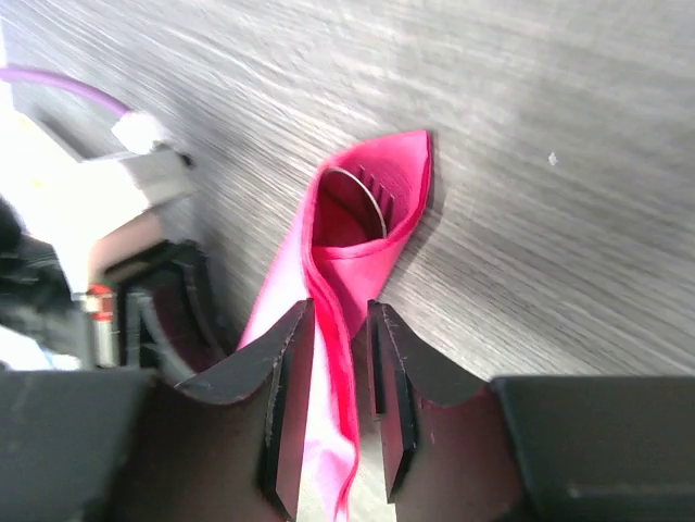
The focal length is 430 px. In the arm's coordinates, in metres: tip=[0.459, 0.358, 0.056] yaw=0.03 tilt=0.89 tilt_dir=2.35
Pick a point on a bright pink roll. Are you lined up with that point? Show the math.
Bright pink roll: pixel (327, 261)
Going straight down, the gripper lands at: (396, 287)
Offset right in the picture ≈ -0.014 m
Offset up in the picture ≈ 0.014 m
Picture right, in the arm's axes = (cos(yaw), sin(yaw)) = (cos(0.03), sin(0.03)) = (1.000, 0.030)
Picture up, in the arm's axes = (-sin(yaw), cos(yaw)) = (-0.030, 1.000)
Move = offset right × picture right + offset up × picture up = -0.014 × (1.000, 0.030) + 0.014 × (-0.030, 1.000) = (-0.014, 0.014) m
Goal = tip + move = (0.459, 0.358) + (-0.014, 0.014) = (0.445, 0.372) m
Distance to move = √((-0.014)² + 0.014²) = 0.01980 m
Lined up (within 0.02 m)? 0.01980 < 0.02, so yes
